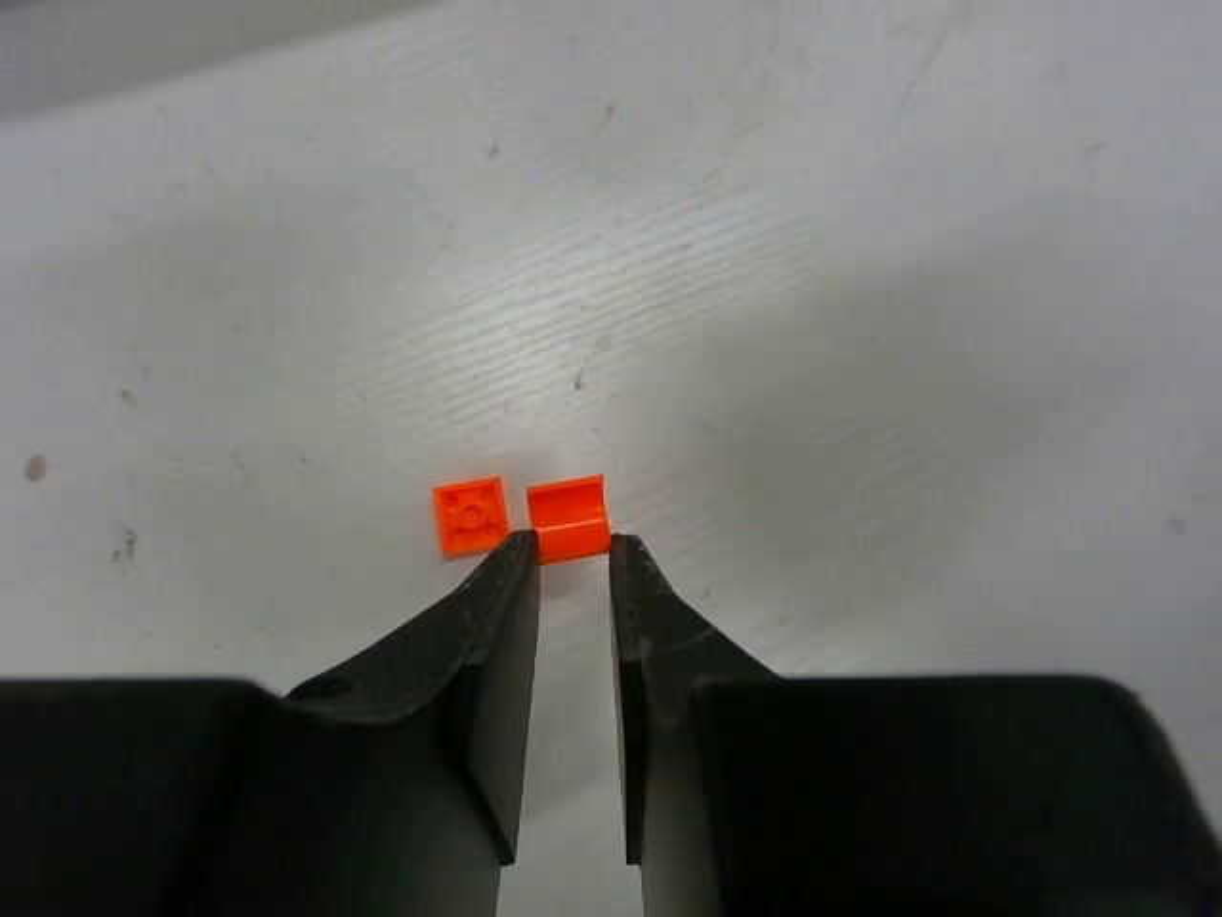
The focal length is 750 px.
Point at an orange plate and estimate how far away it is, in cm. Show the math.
Position in the image: (569, 524)
Edge pixels: (531, 526), (607, 514)
Size in pixels = √((607 - 531)² + (526 - 514)²) = 77 px
Actual size ≈ 1.6 cm
Depth = focal length × actual size / size in pixels = 750 × 1.6 / 77 = 15.6 cm
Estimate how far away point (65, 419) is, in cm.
16.6
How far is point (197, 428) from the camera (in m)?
0.17
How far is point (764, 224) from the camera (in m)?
0.20
